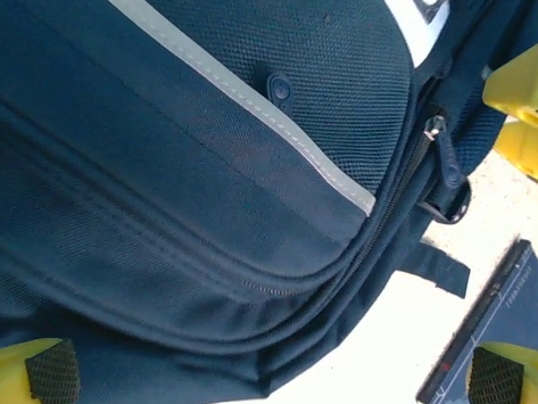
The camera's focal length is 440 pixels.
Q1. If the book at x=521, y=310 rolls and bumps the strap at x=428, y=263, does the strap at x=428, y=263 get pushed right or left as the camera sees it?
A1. left

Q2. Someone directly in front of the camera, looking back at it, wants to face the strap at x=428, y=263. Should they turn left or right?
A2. left

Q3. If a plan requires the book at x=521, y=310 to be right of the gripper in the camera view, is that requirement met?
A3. yes

